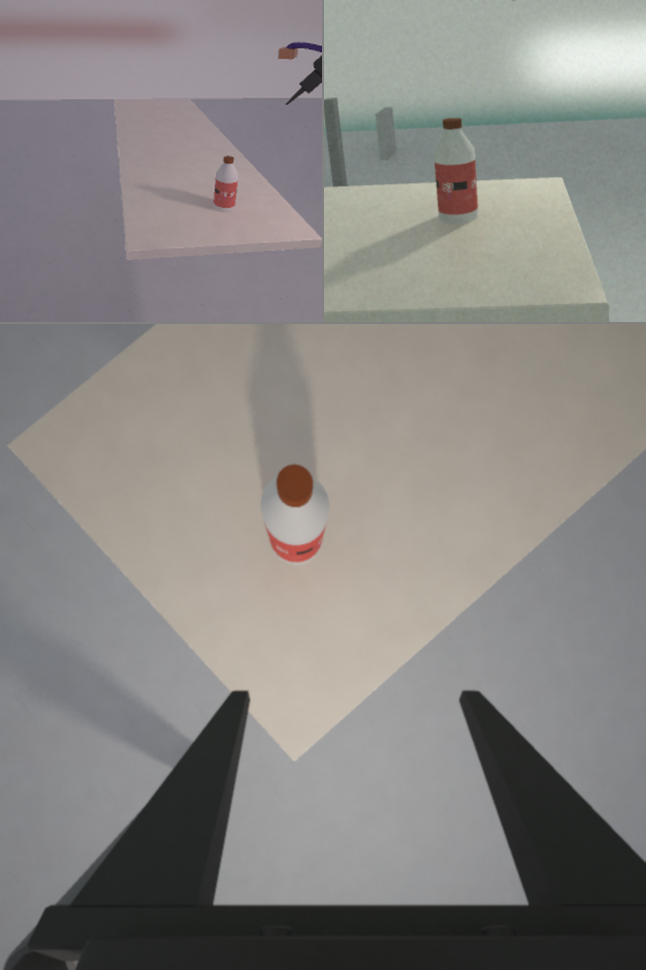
What depth would a depth sensor at the camera report for the spot at pixel x=115, y=808 (mm)? Use a full sentence. -> The spot at pixel x=115, y=808 lies at roughly 1083 millimetres from the camera.
Please report the distance between the lens and the spot at pixel x=18, y=367. Answer in mm. Use a full sentence. -> The range from the camera to the spot at pixel x=18, y=367 is 1028 millimetres.
Looking at this photo, is the spot at pixel x=340, y=397 farther from the camera than the bottle near x=294, y=515? Yes or no? -> yes
From the camera, how far is the spot at pixel x=377, y=817 (mm)? Use a full sentence. -> Measured from the camera, the spot at pixel x=377, y=817 is 1143 millimetres away.
Could you check which is nearer to the camera, the spot at pixel x=577, y=347 or the spot at pixel x=201, y=873? Use a full sentence. -> Between the spot at pixel x=577, y=347 and the spot at pixel x=201, y=873, the one that comes first in depth is the spot at pixel x=201, y=873.
What's the distance to the spot at pixel x=351, y=641 from the camera position (mm)? Use a full sentence. -> The spot at pixel x=351, y=641 lies at roughly 453 millimetres from the camera.
